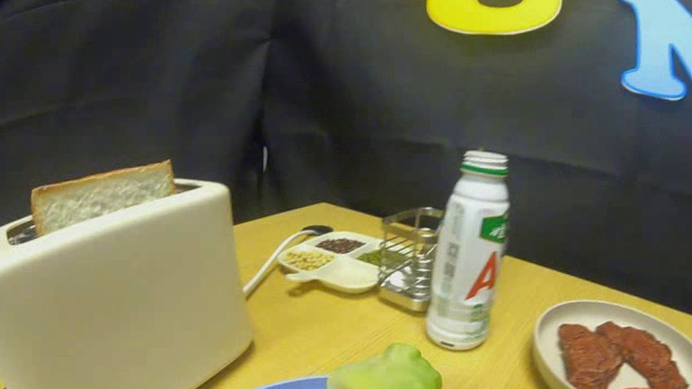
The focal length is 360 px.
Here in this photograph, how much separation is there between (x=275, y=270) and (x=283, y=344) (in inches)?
7.36

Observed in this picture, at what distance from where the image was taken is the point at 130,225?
0.183 meters

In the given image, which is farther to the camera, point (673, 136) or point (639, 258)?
point (639, 258)

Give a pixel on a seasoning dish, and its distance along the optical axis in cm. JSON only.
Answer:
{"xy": [331, 263], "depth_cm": 45.9}

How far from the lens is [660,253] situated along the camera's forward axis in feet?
1.300

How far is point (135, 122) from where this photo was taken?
69.5 centimetres

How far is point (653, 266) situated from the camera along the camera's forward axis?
40.4 cm

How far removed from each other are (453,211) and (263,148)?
0.762 meters

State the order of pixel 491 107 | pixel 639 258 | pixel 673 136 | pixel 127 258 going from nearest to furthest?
pixel 127 258, pixel 673 136, pixel 639 258, pixel 491 107

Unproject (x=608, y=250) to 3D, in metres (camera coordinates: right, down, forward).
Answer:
(0.423, 0.081, 0.459)

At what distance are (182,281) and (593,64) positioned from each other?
65.2 cm

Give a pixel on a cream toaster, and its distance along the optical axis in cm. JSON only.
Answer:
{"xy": [113, 313], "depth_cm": 16.8}

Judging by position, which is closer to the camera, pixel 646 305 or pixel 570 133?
pixel 646 305

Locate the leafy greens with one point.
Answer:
[386,385]

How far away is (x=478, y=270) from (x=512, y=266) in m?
0.282

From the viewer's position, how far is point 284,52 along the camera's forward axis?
33.95 inches

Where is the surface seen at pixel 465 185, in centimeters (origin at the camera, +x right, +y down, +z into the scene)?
(9.8, -1.1, 28.6)

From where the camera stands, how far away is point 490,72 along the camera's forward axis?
0.571 m

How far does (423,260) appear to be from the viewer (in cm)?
37.8

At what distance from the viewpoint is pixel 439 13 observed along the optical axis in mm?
619

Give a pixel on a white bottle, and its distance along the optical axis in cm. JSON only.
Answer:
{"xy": [468, 252], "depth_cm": 28.2}
